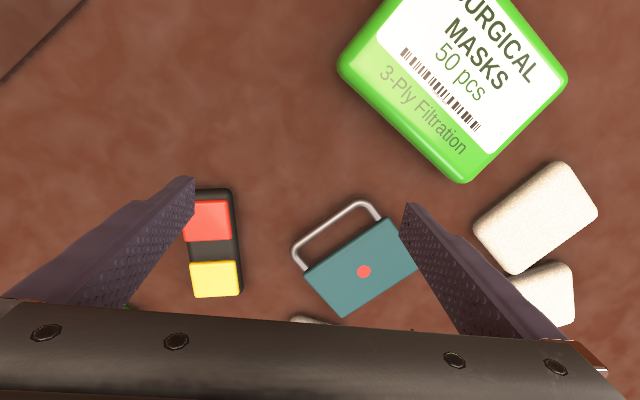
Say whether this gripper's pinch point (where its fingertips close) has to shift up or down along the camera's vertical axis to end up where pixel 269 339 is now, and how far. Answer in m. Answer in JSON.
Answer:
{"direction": "down", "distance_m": 0.025}

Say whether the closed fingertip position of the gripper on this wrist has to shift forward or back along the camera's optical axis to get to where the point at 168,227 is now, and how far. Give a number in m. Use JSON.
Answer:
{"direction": "back", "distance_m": 0.048}

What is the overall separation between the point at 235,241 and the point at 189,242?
48 mm

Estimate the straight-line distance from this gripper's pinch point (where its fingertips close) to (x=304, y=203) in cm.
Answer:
16.1

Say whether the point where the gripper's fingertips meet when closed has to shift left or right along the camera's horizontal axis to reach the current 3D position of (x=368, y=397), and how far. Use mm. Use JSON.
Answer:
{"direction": "right", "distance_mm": 20}

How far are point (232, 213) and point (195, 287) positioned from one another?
3.70 inches

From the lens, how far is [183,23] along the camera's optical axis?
0.989 ft

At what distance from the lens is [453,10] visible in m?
0.277

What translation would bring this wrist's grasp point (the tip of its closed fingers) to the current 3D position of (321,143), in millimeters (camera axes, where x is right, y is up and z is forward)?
(13, 64, 139)

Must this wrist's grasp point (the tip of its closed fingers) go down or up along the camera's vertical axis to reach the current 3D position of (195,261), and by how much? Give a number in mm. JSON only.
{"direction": "down", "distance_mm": 62}

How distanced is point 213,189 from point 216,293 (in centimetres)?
11.8

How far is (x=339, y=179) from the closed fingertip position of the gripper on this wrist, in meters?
0.160

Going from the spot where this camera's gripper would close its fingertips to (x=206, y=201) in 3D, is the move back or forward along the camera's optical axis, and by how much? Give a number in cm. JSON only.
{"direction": "forward", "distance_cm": 12.7}

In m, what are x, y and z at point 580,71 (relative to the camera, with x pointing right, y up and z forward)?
(0.265, 0.131, 0.340)

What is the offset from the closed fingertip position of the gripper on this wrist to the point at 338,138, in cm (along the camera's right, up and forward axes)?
(3.1, 6.9, 13.9)

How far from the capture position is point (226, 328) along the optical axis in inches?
2.82

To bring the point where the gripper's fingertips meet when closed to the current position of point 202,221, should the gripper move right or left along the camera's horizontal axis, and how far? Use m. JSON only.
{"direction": "left", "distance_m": 0.108}

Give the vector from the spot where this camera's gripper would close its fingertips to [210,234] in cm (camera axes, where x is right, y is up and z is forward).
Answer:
(-10.2, -3.1, 13.8)

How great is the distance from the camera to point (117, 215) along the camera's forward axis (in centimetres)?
13.6

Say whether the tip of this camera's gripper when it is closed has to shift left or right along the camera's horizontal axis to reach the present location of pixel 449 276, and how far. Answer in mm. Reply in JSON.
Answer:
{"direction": "right", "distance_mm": 69}
